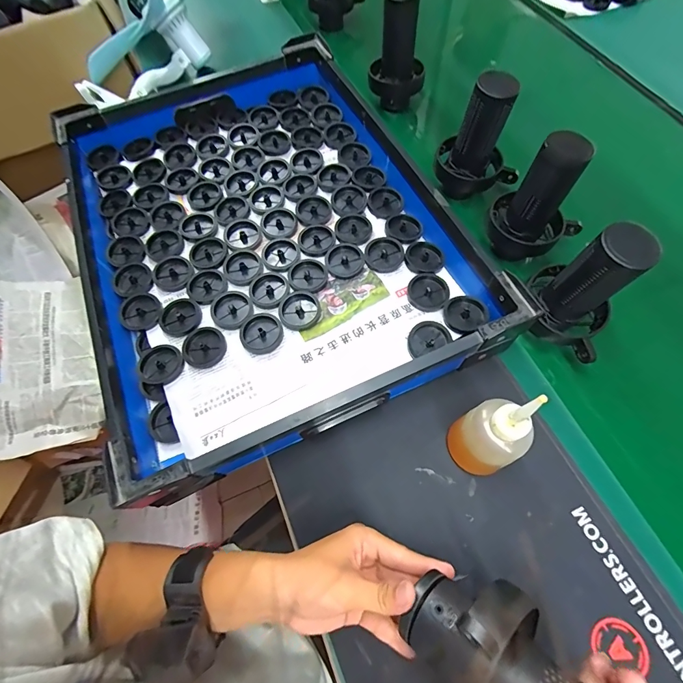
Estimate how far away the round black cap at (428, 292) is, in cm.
47.9
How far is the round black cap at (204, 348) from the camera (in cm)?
46.5
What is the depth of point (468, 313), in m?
0.452
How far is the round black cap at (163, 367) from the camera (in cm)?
45.7
